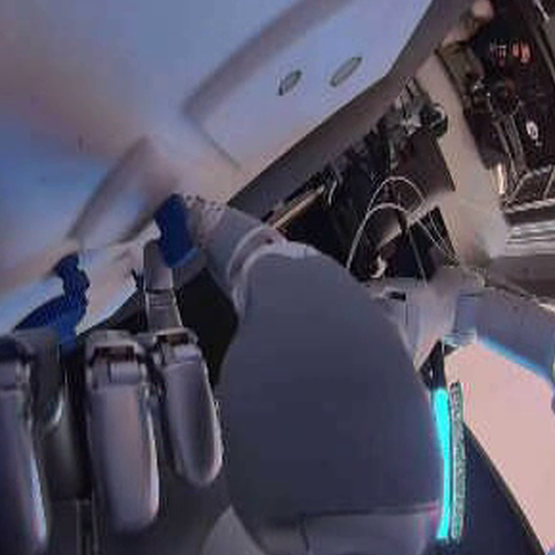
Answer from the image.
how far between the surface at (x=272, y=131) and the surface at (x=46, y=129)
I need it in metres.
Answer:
Around 0.125 m
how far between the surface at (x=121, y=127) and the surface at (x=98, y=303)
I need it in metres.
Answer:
Around 0.193 m
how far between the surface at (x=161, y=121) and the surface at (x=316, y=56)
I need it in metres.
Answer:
Around 0.069 m
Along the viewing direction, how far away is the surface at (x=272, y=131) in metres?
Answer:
Around 0.150 m
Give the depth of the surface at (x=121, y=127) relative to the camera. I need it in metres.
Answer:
Around 0.068 m
